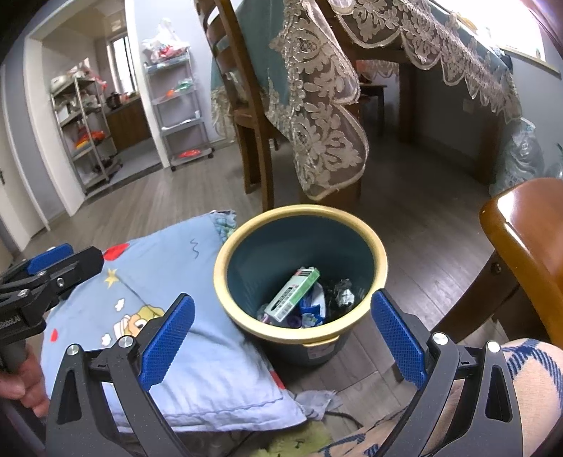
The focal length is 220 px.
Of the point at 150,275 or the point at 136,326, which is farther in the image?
the point at 150,275

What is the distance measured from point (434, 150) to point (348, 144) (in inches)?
56.16

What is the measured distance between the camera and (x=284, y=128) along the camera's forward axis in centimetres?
41.3

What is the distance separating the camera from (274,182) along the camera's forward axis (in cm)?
109.5

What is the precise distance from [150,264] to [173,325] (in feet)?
1.266

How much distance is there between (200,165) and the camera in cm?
146.7

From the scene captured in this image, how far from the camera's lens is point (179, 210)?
3.356ft

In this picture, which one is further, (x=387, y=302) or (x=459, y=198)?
(x=459, y=198)

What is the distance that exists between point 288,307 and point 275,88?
17.41 inches

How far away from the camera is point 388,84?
1.339m

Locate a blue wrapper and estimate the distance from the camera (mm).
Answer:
[314,307], 398 mm

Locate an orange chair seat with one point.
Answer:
[527, 254]

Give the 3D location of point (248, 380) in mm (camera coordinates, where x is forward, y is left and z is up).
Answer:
(219, 40, -183)

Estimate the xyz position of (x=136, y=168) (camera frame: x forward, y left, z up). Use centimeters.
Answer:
(185.7, 148.6, 61.9)

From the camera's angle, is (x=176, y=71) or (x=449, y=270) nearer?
(x=449, y=270)

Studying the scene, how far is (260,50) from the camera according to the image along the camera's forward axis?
0.364 metres

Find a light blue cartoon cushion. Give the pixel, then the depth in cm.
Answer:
(205, 348), 25.4 cm

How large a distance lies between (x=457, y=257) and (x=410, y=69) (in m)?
1.352

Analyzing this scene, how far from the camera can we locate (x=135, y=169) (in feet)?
6.117

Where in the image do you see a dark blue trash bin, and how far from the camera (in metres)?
(247, 261), 0.402 metres

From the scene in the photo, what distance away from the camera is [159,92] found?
47.53 inches
